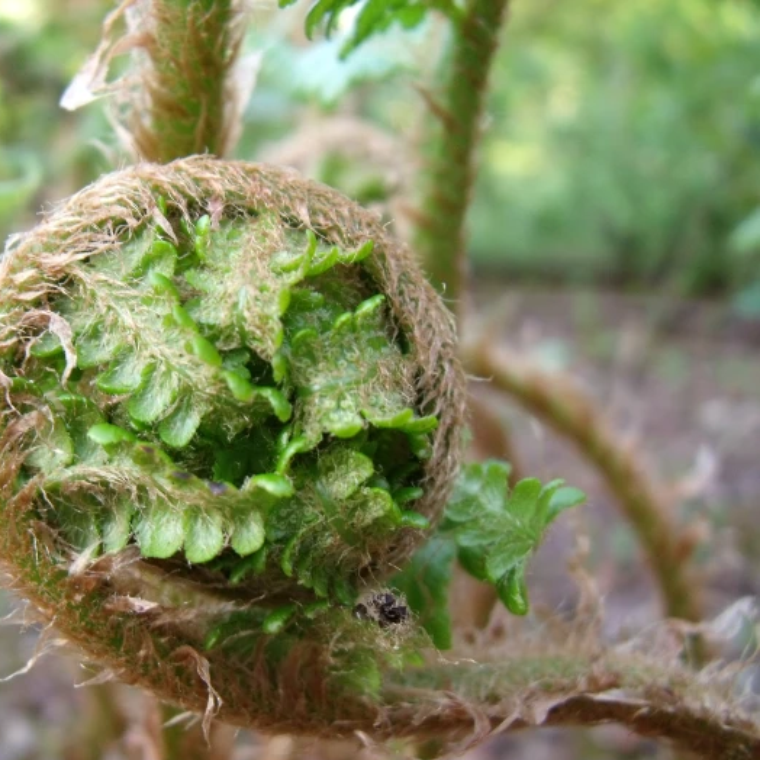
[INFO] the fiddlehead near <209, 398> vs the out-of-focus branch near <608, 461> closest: fiddlehead
